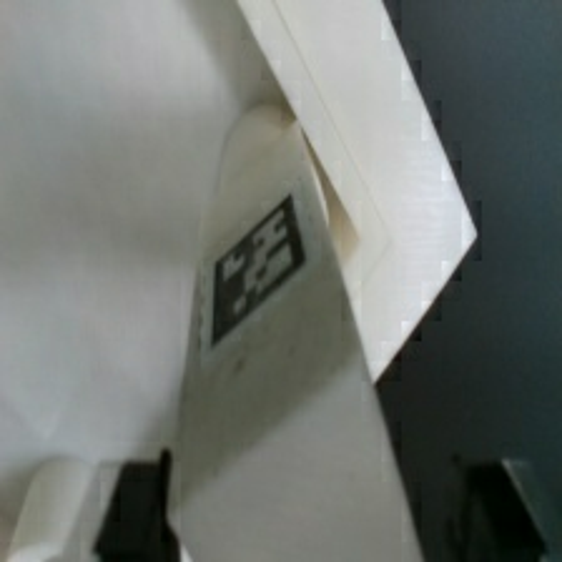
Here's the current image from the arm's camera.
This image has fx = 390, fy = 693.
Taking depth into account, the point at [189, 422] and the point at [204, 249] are 38mm apart.
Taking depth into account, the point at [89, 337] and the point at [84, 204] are 29mm apart.
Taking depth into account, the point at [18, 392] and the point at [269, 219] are 117mm apart.
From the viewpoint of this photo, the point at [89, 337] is 146mm away.
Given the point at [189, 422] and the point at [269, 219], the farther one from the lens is the point at [269, 219].
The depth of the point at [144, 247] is 139mm.
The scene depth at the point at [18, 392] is 148mm.
